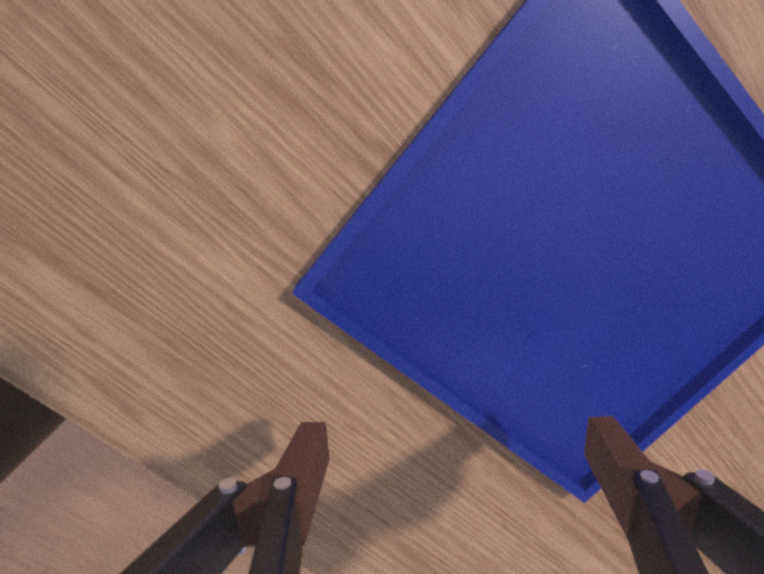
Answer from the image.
Query: Please give the horizontal and the vertical move that line up the jaws with the tray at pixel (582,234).
a: 4.9 cm left, then 6.3 cm up b: 4.9 cm right, then 6.3 cm up c: 4.9 cm left, then 6.3 cm down d: 4.9 cm right, then 6.3 cm down
Result: b: 4.9 cm right, then 6.3 cm up
Query: Tell me how far the end effector's fingertips are from point (341,205).
a: 6.4 cm b: 13.4 cm c: 9.3 cm
Result: c: 9.3 cm
Query: What translation of the gripper, in its own frame, lands the fingertips on point (641,46)?
a: 6.2 cm right, then 12.6 cm down, then 4.3 cm forward b: 6.2 cm right, then 12.6 cm up, then 4.3 cm forward c: 6.2 cm left, then 12.6 cm down, then 4.3 cm forward d: 6.2 cm left, then 12.6 cm up, then 4.3 cm forward
Result: b: 6.2 cm right, then 12.6 cm up, then 4.3 cm forward
